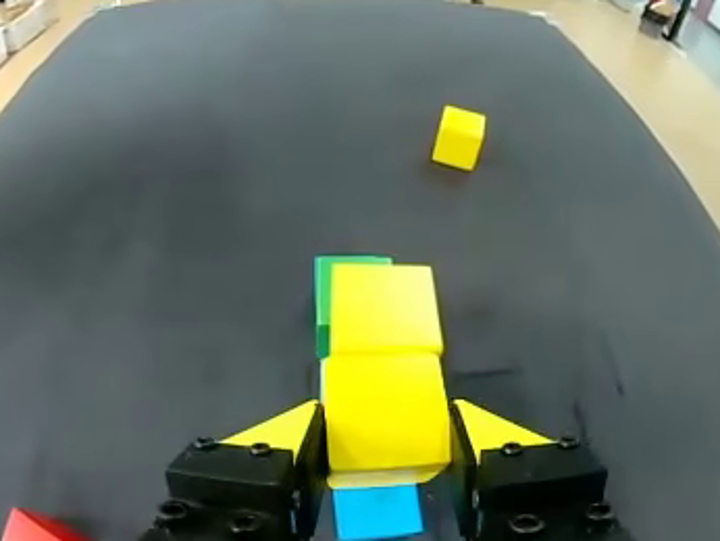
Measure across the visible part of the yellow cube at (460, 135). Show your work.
Real span ≈ 4.0 cm
Edges: (453, 165), (467, 110)
Apparent span = √((467 - 453)² + (165 - 110)²) = 57 px
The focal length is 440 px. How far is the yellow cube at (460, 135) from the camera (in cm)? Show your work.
Depth = focal length × real span / apparent span = 440 × 4.0 / 57 = 30.9 cm
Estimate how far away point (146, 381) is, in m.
0.18
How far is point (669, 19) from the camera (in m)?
3.32
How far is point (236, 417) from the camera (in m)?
0.18
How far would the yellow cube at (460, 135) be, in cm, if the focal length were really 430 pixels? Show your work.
Depth = focal length × real span / apparent span = 430 × 4.0 / 57 = 30.2 cm
